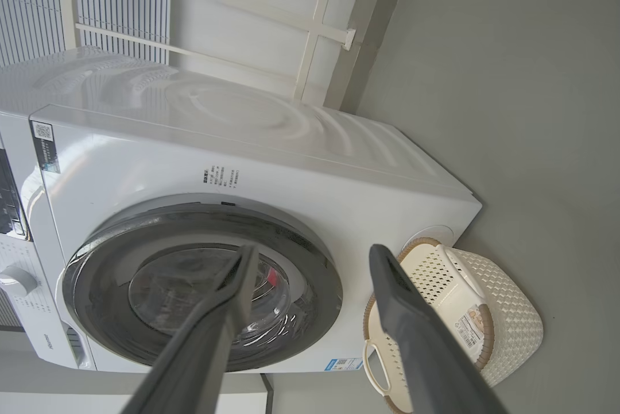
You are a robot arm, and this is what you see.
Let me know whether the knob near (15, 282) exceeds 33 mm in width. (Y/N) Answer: Y
